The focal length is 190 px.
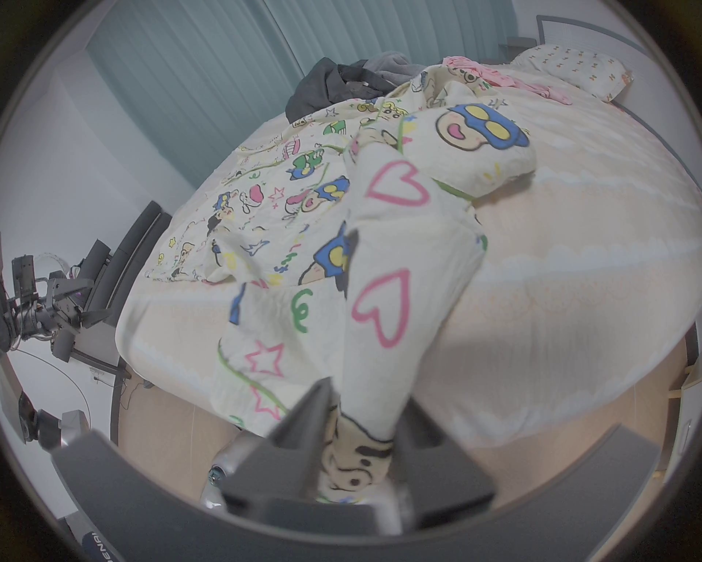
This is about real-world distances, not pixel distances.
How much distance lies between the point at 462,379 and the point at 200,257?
27.6 cm

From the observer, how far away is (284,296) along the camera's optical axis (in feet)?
0.369

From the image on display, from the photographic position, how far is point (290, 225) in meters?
0.156

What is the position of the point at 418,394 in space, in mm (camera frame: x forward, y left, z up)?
(70, -29, -48)

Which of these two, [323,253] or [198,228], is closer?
[323,253]

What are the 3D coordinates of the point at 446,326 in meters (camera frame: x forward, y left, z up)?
(0.080, -0.044, -0.021)

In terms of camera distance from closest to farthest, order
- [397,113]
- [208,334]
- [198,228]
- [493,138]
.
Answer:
[493,138] → [208,334] → [397,113] → [198,228]

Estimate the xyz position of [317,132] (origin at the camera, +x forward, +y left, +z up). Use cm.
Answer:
(28.0, 5.8, 26.4)

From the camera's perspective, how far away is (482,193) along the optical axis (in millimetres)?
96

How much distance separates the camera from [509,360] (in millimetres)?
62

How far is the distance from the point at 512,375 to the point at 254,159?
0.540 meters

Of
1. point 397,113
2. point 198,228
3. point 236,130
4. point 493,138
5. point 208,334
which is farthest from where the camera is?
point 236,130

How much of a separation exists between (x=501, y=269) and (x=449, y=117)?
8.9cm

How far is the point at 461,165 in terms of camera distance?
0.274 feet

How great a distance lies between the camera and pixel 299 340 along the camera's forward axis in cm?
9.8

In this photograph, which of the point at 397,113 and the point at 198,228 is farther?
the point at 198,228

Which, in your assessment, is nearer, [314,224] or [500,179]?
[500,179]

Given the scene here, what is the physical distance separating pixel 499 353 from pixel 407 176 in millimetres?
83

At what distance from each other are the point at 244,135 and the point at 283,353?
6.542 ft

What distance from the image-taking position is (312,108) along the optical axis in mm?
302

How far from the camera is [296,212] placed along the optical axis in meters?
0.163

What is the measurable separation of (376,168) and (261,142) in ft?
2.086

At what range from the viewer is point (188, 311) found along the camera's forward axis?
15.8 centimetres
